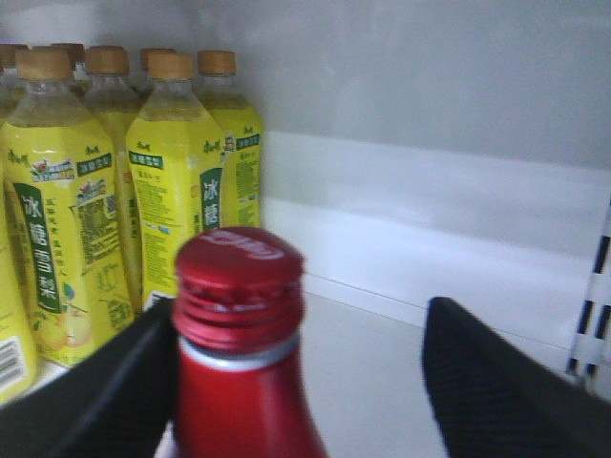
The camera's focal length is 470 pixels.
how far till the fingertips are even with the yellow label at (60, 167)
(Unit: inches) 7.1
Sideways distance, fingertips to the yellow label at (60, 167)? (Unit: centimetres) left 14.9
